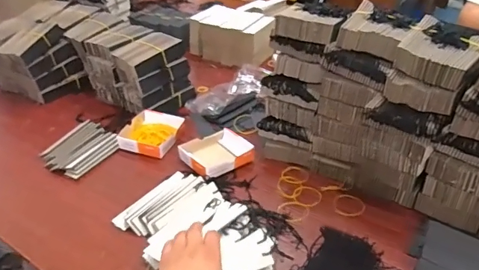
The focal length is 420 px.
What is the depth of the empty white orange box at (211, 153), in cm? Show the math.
Edge pixels: (185, 164), (250, 142)
Physical size ≈ 13.0 cm
Size in the image = sqrt((250 - 185)^2 + (164 - 142)^2) = 69 px
Distance from the camera = focal length * physical size / size in the image = 420 * 13.0 / 69 = 79.1 cm
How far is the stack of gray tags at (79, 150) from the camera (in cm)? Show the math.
Edge pixels: (50, 171), (105, 129)
Physical size ≈ 14.0 cm
Size in the image = sqrt((105 - 50)^2 + (171 - 129)^2) = 69 px
Distance from the camera = focal length * physical size / size in the image = 420 * 14.0 / 69 = 85.2 cm
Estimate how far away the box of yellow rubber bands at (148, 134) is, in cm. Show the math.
Edge pixels: (120, 131), (174, 144)
Physical size ≈ 11.4 cm
Size in the image = sqrt((174 - 120)^2 + (144 - 131)^2) = 56 px
Distance from the camera = focal length * physical size / size in the image = 420 * 11.4 / 56 = 85.5 cm
